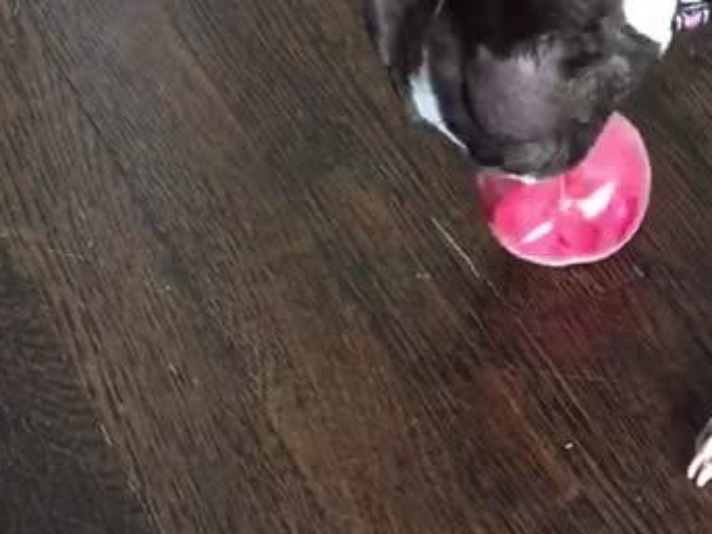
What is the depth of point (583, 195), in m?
1.372
